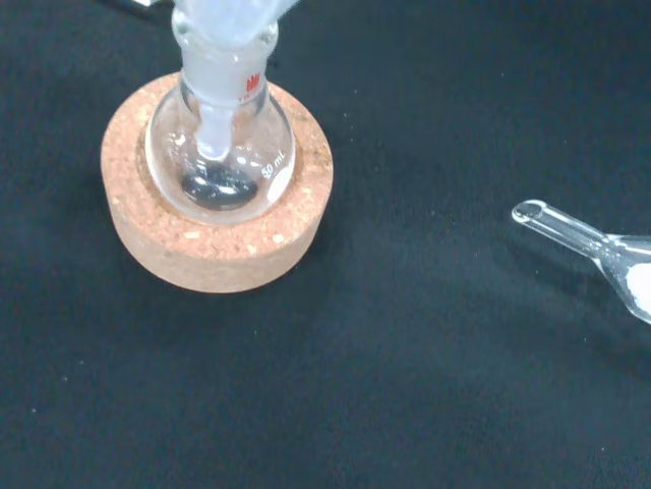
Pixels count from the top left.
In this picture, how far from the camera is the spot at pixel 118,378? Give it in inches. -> 8.0
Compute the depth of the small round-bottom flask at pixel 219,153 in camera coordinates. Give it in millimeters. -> 195
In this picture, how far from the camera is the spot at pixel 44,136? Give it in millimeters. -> 237
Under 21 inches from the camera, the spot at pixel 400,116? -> yes
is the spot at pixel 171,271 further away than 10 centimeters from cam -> yes
